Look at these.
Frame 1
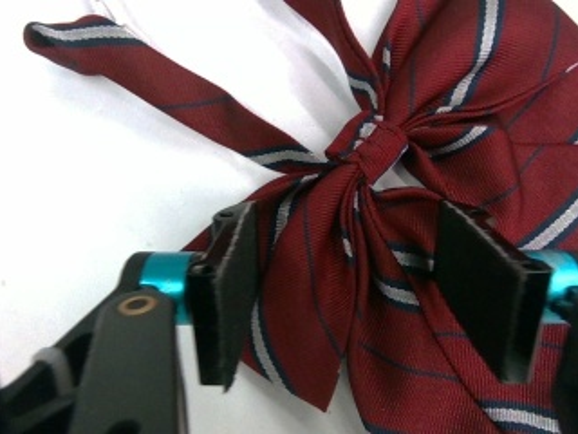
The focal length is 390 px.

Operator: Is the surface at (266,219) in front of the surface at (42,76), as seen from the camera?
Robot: yes
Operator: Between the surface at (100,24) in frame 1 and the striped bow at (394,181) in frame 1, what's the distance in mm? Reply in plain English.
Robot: As the crow flies, the surface at (100,24) in frame 1 to the striped bow at (394,181) in frame 1 is 88 mm.
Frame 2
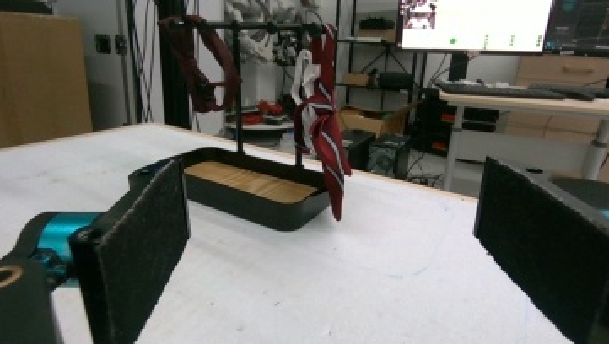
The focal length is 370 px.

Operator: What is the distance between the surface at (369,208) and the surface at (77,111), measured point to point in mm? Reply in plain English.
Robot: Between the surface at (369,208) and the surface at (77,111), the distance is 1947 mm.
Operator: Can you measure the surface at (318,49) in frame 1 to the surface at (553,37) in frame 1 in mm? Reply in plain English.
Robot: As the crow flies, the surface at (318,49) in frame 1 to the surface at (553,37) in frame 1 is 63 mm.
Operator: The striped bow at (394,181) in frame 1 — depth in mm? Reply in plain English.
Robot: The distance between the lens and the striped bow at (394,181) in frame 1 is 106 mm.
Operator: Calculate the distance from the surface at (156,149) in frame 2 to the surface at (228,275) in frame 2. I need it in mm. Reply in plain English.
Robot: A string stretched from the surface at (156,149) in frame 2 to the surface at (228,275) in frame 2 would measure 363 mm.
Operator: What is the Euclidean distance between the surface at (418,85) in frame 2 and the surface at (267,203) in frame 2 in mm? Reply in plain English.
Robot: The distance from the surface at (418,85) in frame 2 to the surface at (267,203) in frame 2 is 2989 mm.
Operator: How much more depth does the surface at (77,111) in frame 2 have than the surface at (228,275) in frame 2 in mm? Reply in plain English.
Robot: The difference in camera distance, the surface at (77,111) in frame 2 minus the surface at (228,275) in frame 2, is 1579 mm.
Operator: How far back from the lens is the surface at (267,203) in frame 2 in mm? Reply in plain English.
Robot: The picture puts the surface at (267,203) in frame 2 at a depth of 346 mm.
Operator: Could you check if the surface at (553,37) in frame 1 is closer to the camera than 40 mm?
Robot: no
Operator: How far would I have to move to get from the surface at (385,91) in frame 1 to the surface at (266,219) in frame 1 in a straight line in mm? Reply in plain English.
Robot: The surface at (385,91) in frame 1 and the surface at (266,219) in frame 1 are 46 mm apart.
